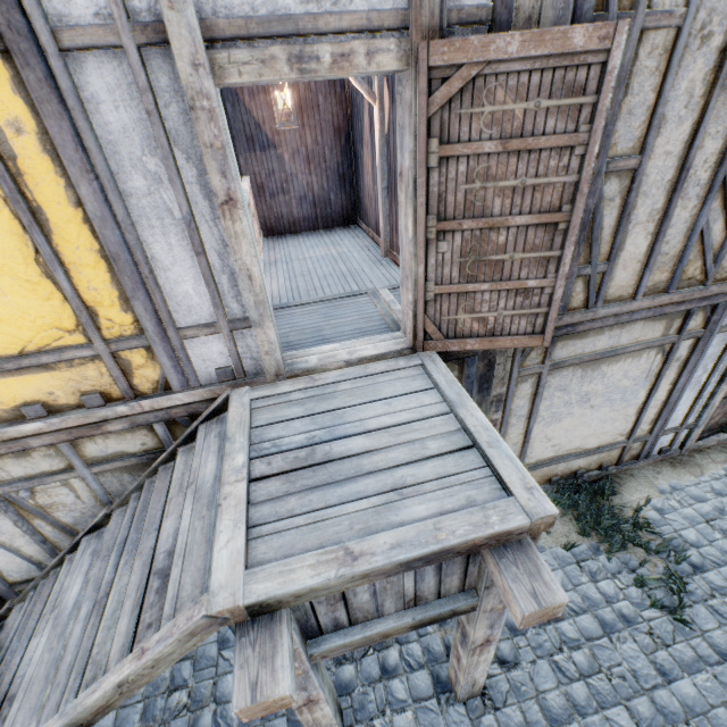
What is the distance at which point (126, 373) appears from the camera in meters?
2.97

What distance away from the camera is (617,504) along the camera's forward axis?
5051mm

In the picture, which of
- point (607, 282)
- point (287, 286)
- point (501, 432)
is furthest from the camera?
point (287, 286)

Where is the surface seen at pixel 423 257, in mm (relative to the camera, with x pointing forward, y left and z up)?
(2885, -473, 843)

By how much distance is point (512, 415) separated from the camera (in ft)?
14.5

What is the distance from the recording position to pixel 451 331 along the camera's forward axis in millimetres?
3258

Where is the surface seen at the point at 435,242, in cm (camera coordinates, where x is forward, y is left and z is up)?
(282, -56, 94)

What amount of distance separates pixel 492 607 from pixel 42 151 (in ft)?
13.1

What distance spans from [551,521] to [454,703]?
3014 mm

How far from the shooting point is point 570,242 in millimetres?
2793

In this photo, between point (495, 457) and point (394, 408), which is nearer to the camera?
point (495, 457)

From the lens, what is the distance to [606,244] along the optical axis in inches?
134

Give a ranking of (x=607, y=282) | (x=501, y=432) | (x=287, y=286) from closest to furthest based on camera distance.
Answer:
(x=607, y=282) → (x=501, y=432) → (x=287, y=286)

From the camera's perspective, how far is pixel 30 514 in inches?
137

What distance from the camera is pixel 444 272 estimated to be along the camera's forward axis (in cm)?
295

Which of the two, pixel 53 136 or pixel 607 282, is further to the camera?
pixel 607 282

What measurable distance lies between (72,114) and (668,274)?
16.8 feet

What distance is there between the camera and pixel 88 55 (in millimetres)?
1956

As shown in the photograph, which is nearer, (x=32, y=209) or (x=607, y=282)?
(x=32, y=209)

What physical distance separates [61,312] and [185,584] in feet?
6.79

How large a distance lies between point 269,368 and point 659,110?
3709mm

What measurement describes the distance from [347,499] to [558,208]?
252 centimetres

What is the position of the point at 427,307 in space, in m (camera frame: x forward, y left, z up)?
(3.13, -0.55, 0.48)
